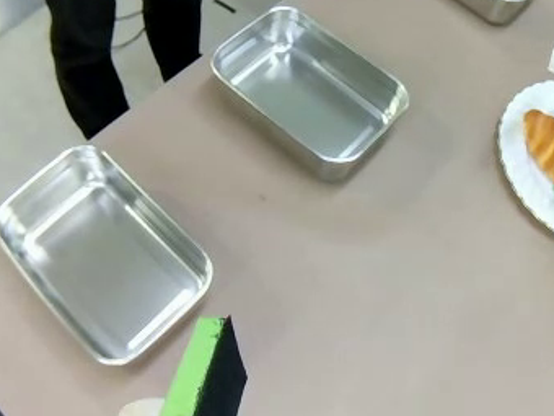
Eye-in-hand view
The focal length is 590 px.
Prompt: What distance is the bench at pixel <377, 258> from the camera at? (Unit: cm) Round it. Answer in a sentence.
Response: The bench at pixel <377, 258> sits about 56 cm away.

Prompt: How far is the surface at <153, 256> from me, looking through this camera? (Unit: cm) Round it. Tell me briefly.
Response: Depth: 53 cm.

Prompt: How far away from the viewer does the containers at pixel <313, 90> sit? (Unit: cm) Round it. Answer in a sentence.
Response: Its depth is about 63 cm.

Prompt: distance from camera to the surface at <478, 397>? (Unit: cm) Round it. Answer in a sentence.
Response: It's 50 cm away.

